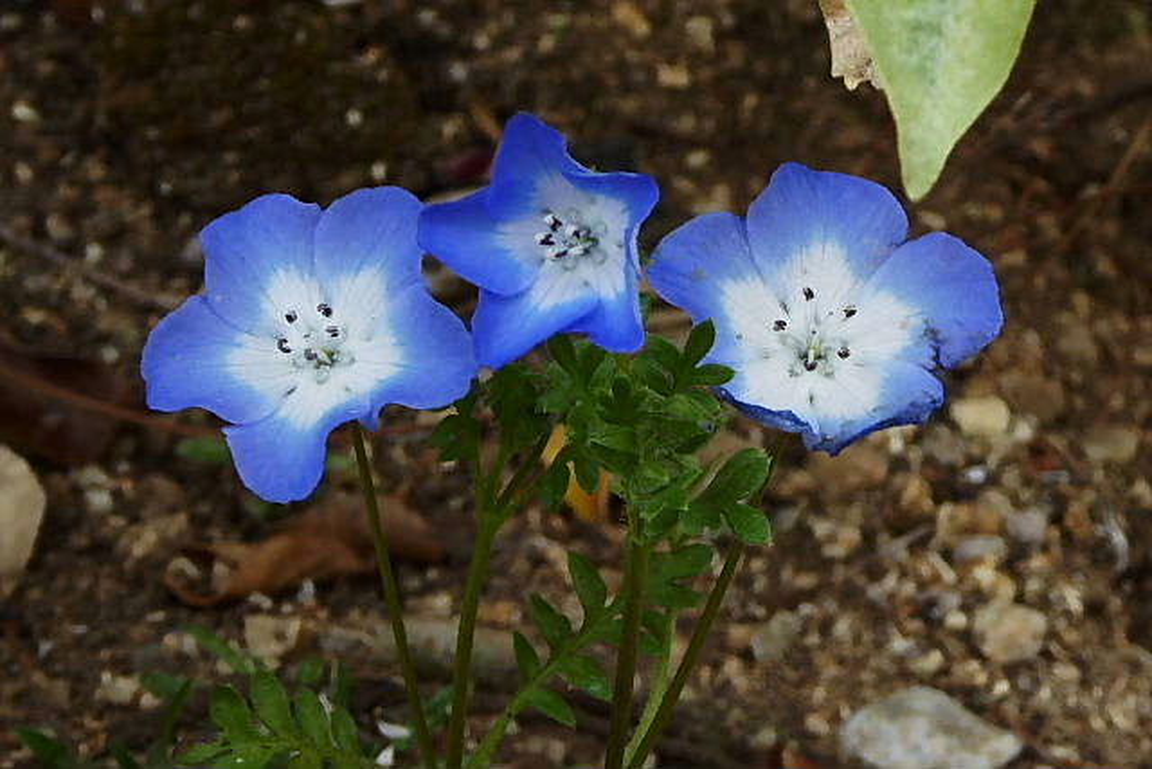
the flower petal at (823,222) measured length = 0.5 inches
